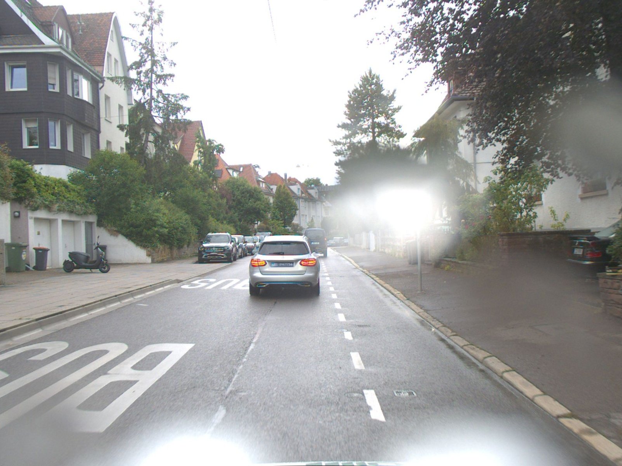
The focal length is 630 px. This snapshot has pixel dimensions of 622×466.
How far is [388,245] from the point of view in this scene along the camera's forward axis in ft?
125

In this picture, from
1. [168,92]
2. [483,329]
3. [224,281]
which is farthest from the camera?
[168,92]

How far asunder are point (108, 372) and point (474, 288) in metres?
9.45

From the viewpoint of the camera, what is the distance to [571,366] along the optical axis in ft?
21.0

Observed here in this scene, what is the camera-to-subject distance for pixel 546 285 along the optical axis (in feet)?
45.0

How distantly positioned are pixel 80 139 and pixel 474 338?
34.2 m

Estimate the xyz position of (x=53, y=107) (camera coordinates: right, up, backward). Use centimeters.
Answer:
(-1436, 667, -3530)

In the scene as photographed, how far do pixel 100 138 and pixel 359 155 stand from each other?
2746cm

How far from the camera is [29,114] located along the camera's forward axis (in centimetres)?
3499

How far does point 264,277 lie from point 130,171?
2120 cm

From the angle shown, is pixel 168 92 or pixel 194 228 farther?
pixel 194 228

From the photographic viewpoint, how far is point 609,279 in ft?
30.3

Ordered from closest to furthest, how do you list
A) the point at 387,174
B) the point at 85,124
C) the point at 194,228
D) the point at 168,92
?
the point at 85,124
the point at 168,92
the point at 194,228
the point at 387,174

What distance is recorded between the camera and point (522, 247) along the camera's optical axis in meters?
14.2

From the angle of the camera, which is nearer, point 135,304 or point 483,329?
point 483,329

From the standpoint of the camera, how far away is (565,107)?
9.33 metres

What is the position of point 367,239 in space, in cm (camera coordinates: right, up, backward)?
(505, -58, -5614)

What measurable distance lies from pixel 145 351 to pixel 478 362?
13.6ft

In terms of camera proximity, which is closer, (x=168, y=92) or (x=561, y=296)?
(x=561, y=296)

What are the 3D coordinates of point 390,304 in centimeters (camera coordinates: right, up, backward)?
(168, -144, -1326)

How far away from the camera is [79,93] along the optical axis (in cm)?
4149

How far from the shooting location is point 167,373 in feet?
22.1

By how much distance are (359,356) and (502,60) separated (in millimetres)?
4168
